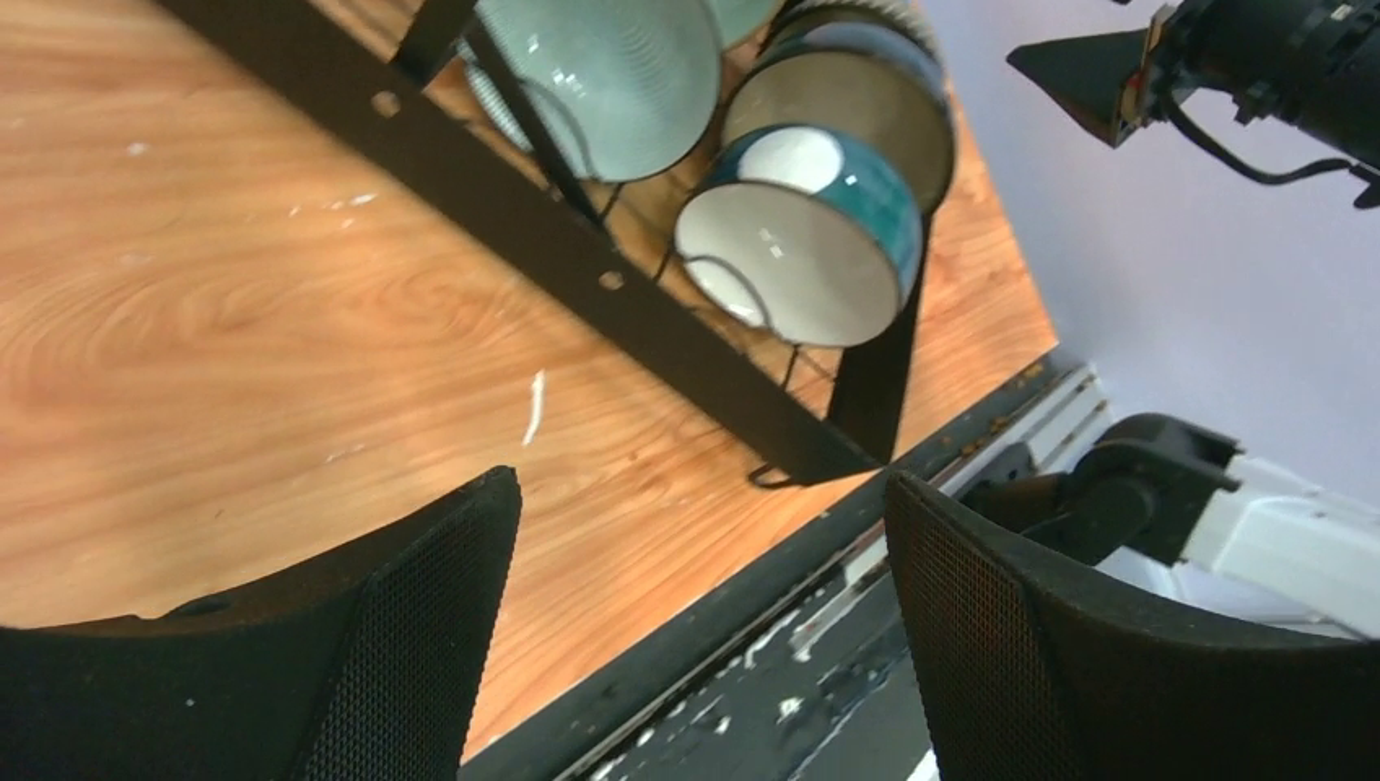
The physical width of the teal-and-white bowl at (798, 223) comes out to 4.0 in.
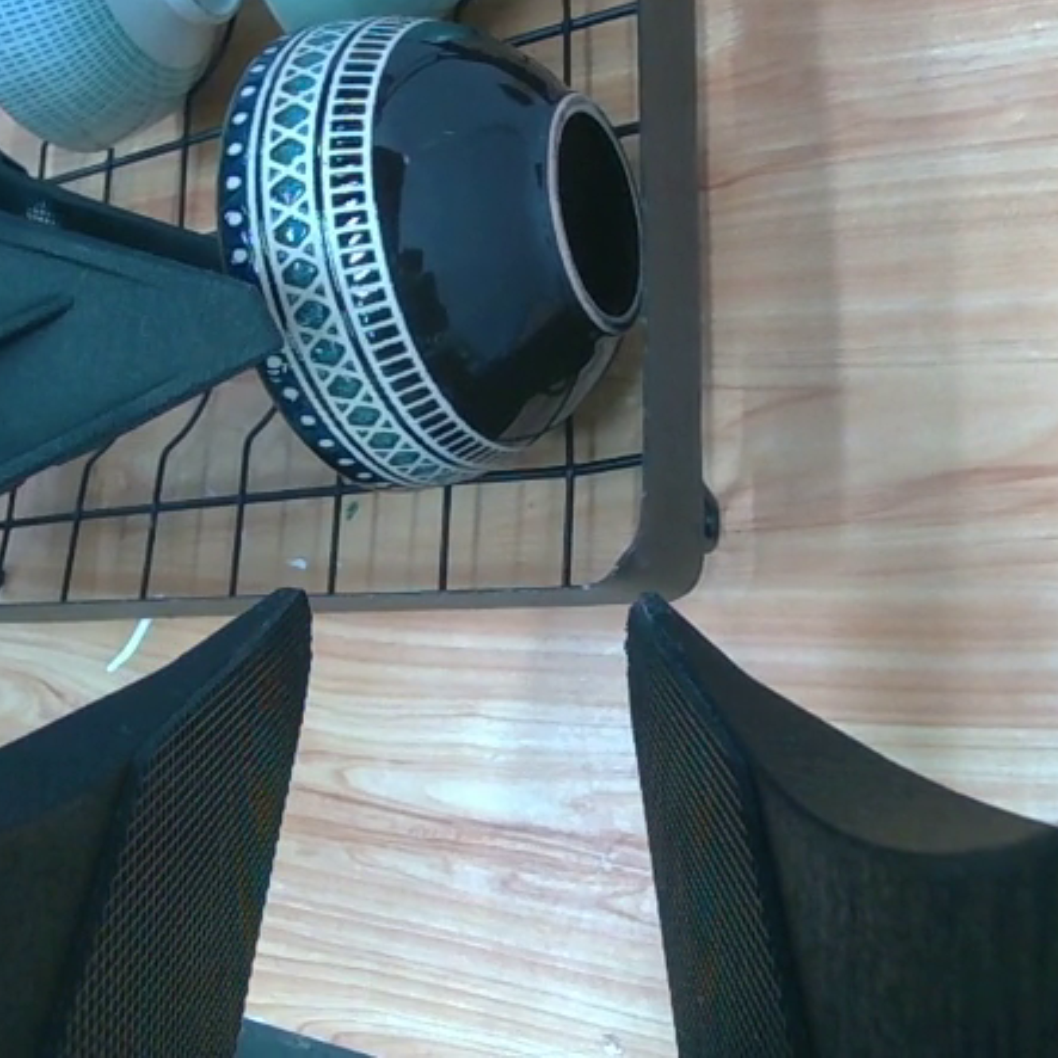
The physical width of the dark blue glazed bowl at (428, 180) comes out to 3.5 in.
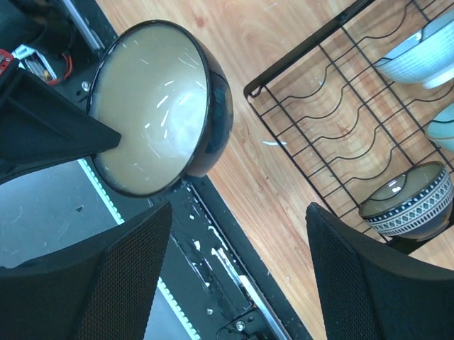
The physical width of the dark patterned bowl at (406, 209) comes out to 3.7 in.
